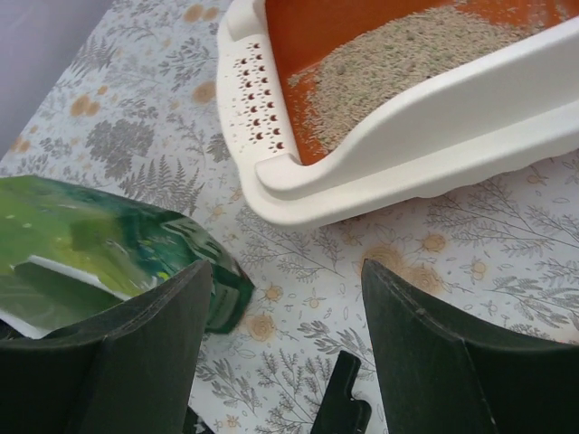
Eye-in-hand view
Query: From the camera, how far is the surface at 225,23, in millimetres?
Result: 388 mm
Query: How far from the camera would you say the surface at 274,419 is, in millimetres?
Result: 347 mm
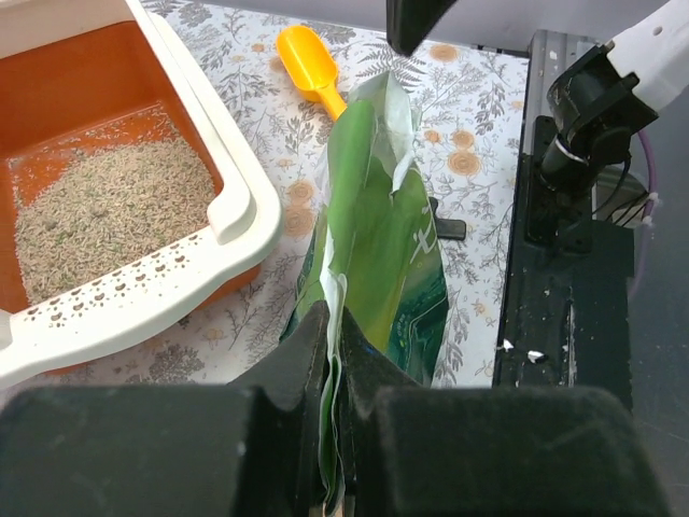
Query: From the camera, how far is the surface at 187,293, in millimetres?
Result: 312 mm
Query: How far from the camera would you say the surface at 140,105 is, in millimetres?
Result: 551 mm
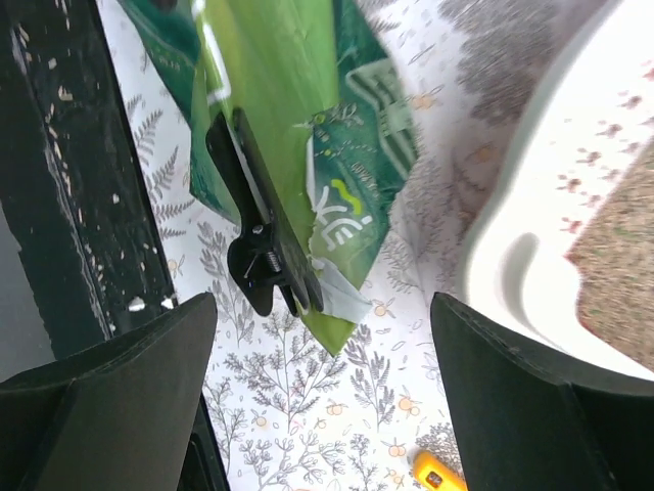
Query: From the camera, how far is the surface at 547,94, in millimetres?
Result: 203 mm
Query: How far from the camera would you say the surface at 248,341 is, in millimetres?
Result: 346 mm
